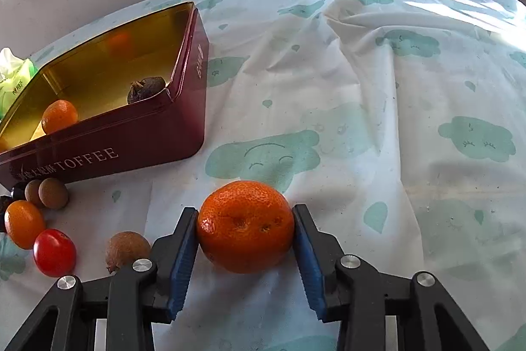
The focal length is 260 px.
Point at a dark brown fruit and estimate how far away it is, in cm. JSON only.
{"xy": [127, 247], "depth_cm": 11.4}
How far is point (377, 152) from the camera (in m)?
0.13
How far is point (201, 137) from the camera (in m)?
0.17
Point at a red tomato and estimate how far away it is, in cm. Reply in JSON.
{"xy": [53, 249], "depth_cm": 11.9}
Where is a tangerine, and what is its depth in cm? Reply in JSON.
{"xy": [245, 222], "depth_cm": 9.7}
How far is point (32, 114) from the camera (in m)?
0.25
